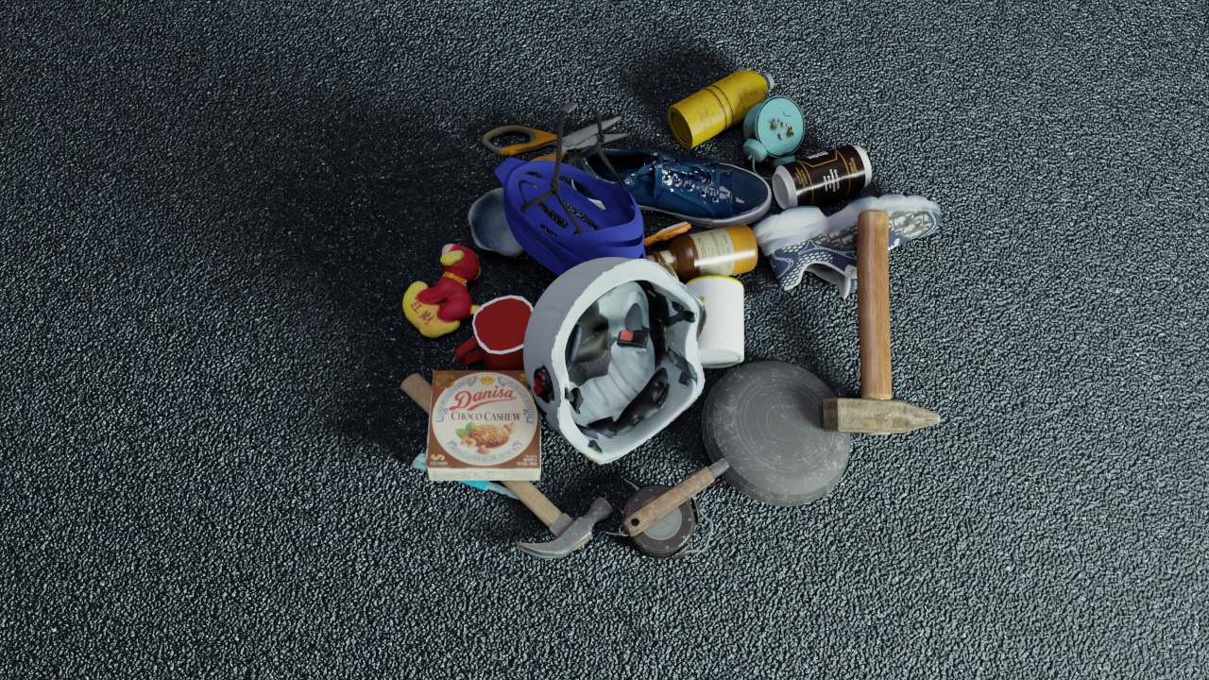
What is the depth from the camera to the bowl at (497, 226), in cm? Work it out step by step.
Opposite edges: (490, 190), (513, 257)
Actual size parallel to the image plane: about 10.1 cm
Size in pixels = sqrt((513 - 490)^2 + (257 - 190)^2) = 71 px
Focal length: about 870 px
Distance = focal length * actual size / size in pixels = 870 * 10.1 / 71 = 123.8 cm
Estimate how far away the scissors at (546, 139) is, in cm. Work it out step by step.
Opposite edges: (484, 145), (628, 133)
Actual size parallel to the image plane: about 22.0 cm
Size in pixels = sqrt((628 - 484)^2 + (145 - 133)^2) = 144 px
Distance = focal length * actual size / size in pixels = 870 * 22.0 / 144 = 132.9 cm
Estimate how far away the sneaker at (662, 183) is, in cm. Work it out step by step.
Opposite edges: (575, 163), (771, 202)
Actual size parallel to the image plane: about 28.6 cm
Size in pixels = sqrt((771 - 575)^2 + (202 - 163)^2) = 200 px
Distance = focal length * actual size / size in pixels = 870 * 28.6 / 200 = 124.4 cm
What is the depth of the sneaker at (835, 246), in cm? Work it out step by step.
Opposite edges: (758, 246), (941, 218)
Actual size parallel to the image plane: about 26.1 cm
Size in pixels = sqrt((941 - 758)^2 + (246 - 218)^2) = 185 px
Distance = focal length * actual size / size in pixels = 870 * 26.1 / 185 = 122.7 cm
